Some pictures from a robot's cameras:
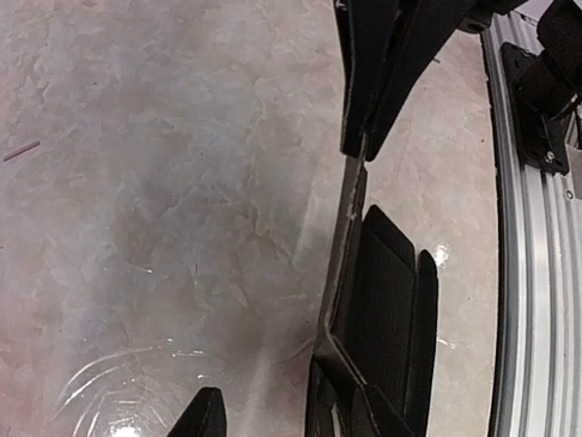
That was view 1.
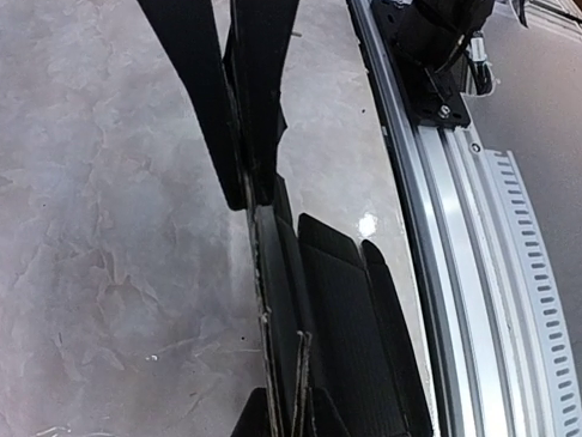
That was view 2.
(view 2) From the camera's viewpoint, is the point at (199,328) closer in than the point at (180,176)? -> Yes
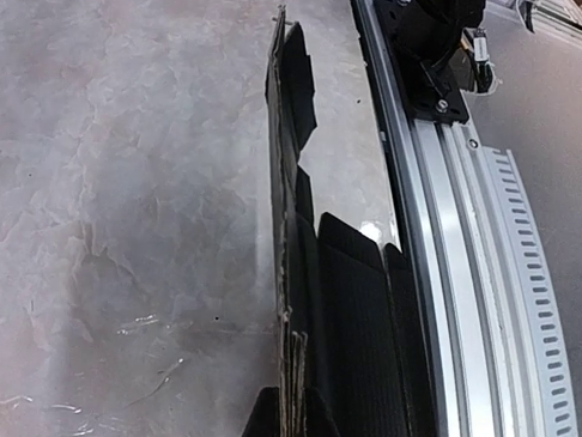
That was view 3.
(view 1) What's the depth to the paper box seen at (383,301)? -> Seen from the camera, the paper box seen at (383,301) lies at a depth of 27.9 centimetres.
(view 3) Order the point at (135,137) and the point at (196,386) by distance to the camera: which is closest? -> Between the point at (196,386) and the point at (135,137), the nearer to the camera turns out to be the point at (196,386).
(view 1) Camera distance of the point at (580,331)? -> From the lens, the point at (580,331) is about 32.4 centimetres away.
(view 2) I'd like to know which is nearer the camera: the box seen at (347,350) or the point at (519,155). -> Out of the box seen at (347,350) and the point at (519,155), closest to the camera is the box seen at (347,350).
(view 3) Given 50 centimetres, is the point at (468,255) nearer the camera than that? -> Yes
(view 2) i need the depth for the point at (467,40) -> Relative to the camera, the point at (467,40) sits at a depth of 37.6 centimetres.
